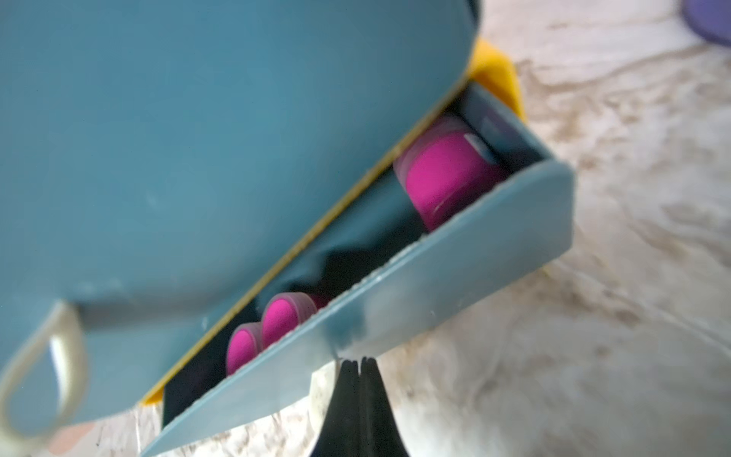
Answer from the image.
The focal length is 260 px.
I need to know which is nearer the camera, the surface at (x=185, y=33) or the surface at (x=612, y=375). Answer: the surface at (x=185, y=33)
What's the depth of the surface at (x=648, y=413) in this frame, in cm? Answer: approximately 7.4 centimetres
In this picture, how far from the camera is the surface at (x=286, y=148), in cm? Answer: approximately 4.2 centimetres
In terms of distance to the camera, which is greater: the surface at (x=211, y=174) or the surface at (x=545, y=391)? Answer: the surface at (x=545, y=391)
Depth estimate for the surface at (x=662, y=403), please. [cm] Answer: approximately 7.3 centimetres
